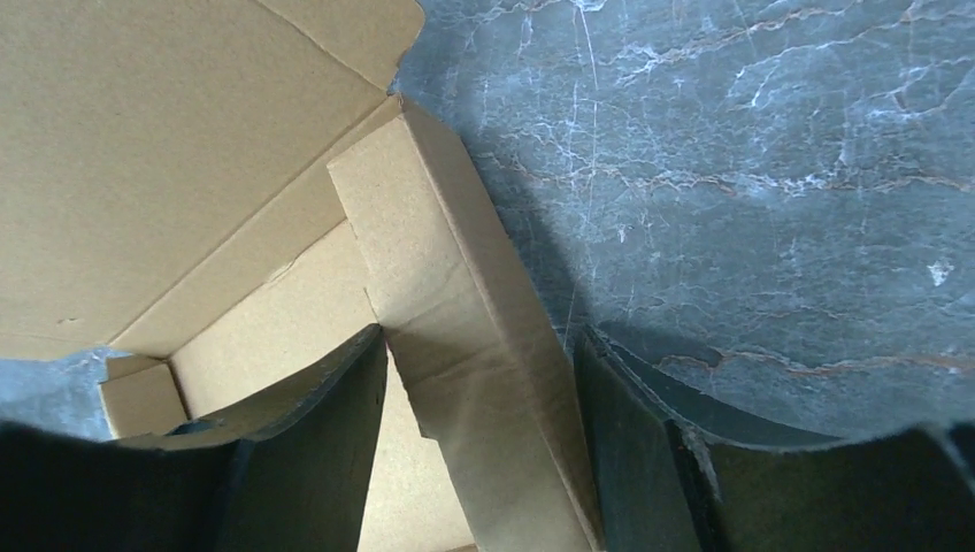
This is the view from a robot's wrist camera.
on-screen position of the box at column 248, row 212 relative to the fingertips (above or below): Above.
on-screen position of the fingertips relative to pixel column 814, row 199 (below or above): Below.
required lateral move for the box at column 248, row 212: Left.
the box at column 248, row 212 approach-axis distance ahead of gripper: 0.042 m.
